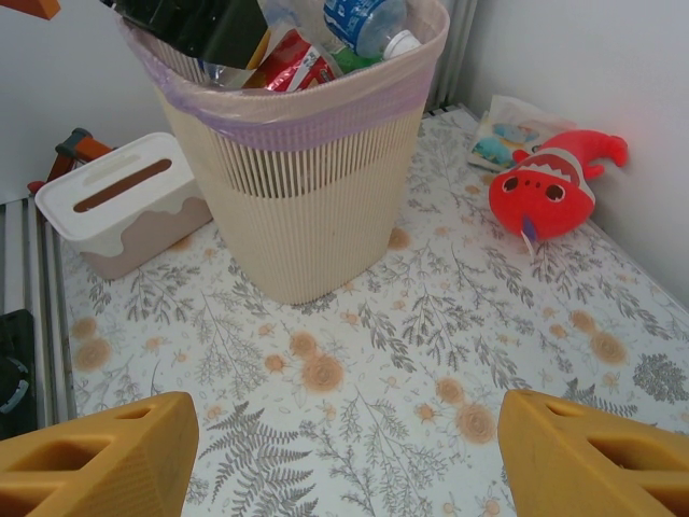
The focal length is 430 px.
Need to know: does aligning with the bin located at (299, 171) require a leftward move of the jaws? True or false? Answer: True
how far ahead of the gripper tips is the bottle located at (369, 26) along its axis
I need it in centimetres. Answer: 34.0
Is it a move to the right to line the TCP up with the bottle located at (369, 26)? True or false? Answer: True
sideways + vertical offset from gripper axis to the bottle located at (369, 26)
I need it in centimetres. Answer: 2.0 right and 9.0 up
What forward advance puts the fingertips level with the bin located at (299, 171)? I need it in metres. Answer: 0.280
